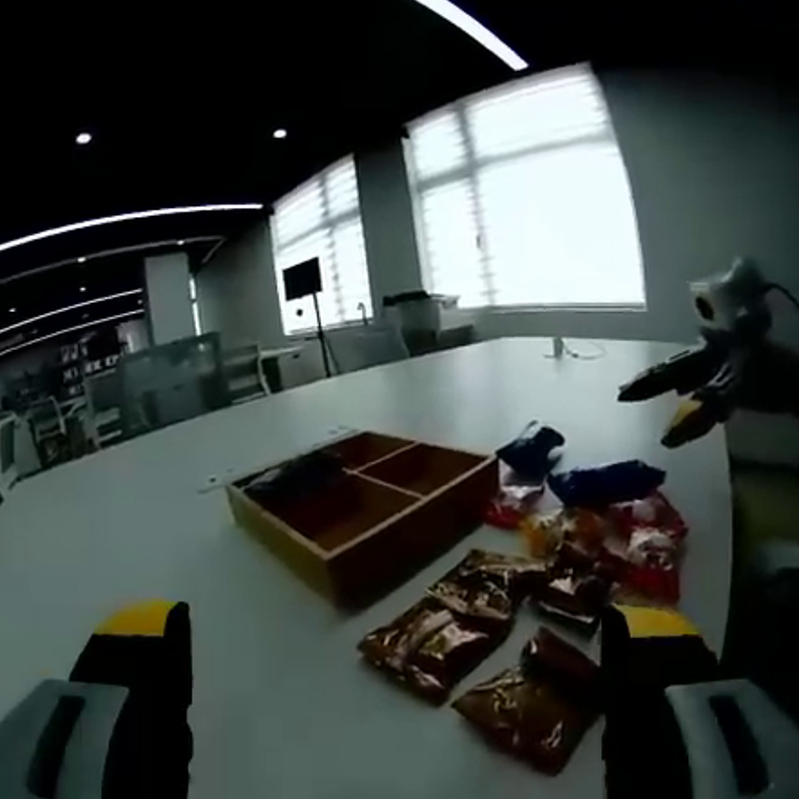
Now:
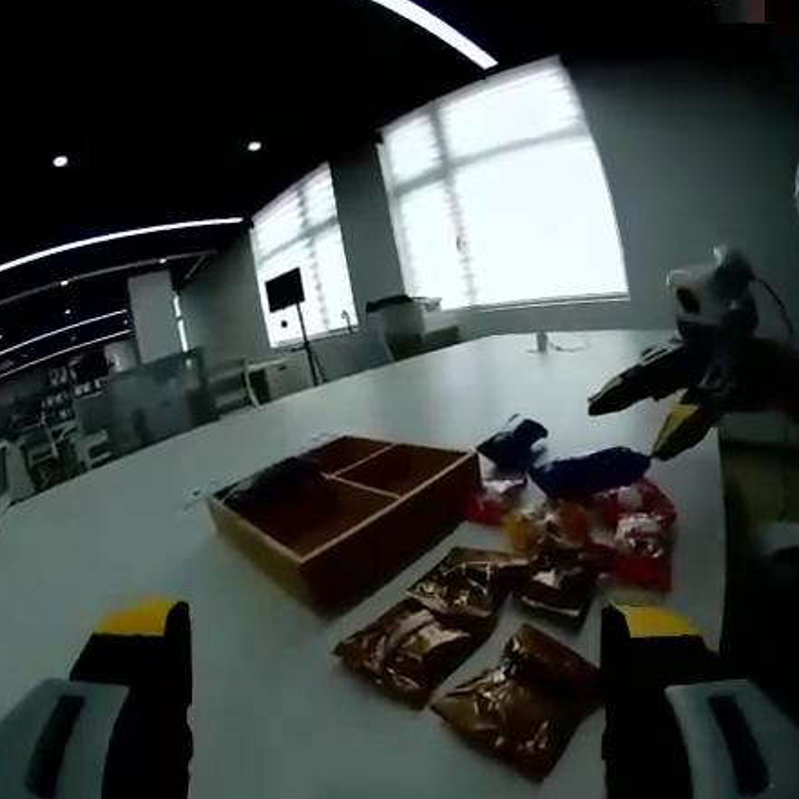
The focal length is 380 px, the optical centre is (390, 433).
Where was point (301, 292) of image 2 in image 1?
[319, 282]
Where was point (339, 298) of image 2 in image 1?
[356, 289]
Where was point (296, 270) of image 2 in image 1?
[314, 260]
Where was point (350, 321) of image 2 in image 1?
[366, 313]
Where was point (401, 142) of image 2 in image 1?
[426, 138]
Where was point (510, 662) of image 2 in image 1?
[527, 663]
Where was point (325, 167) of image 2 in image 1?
[349, 158]
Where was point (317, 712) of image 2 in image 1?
[339, 707]
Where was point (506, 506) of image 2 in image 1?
[524, 511]
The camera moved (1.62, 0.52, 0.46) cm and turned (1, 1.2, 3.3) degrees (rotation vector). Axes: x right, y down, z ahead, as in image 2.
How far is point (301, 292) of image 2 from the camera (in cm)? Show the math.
In image 1: (319, 282)
Lens distortion: too large to triangulate
Estimated depth ≈ 334.3 cm
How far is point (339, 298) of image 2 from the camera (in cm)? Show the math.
In image 1: (356, 289)
Lens distortion: small
Without the rotation = (356, 289) rotated by (-1, -1.2, -3.3) degrees = (340, 299)
Disparity in x = 340 - 339 = 1 px, too small to triangulate
Estimated depth ≈ 355.0 cm
